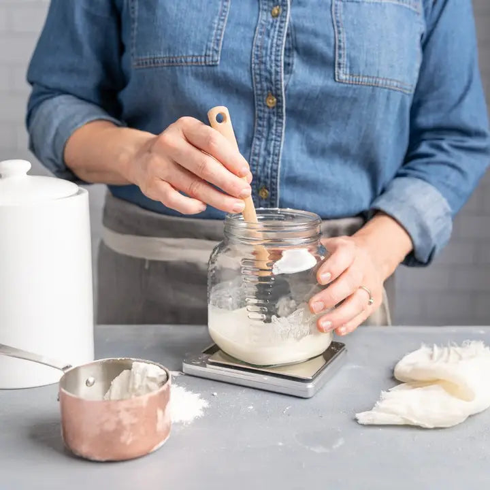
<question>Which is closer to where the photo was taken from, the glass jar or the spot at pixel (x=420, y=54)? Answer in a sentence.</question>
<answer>The glass jar is in front.</answer>
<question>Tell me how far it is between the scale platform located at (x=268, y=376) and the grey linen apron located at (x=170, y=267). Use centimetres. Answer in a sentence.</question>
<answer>It's about 33.0 centimeters.</answer>
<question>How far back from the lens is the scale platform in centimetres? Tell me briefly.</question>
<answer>Roughly 96.7 centimeters from the viewpoint.</answer>
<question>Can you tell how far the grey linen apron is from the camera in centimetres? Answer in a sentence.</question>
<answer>The grey linen apron sits about 126.7 centimeters away.</answer>
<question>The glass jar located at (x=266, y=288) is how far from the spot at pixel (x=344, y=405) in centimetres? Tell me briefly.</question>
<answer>Somewhere around 12.7 centimeters.</answer>
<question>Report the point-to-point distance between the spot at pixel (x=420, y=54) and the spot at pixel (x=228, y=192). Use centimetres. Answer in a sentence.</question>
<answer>My estimate is 39.7 centimeters.</answer>
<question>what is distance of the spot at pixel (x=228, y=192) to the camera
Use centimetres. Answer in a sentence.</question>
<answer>The depth is 98.4 centimeters.</answer>
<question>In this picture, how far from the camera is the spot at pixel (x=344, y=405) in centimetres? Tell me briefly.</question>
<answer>Roughly 94.4 centimeters from the viewpoint.</answer>
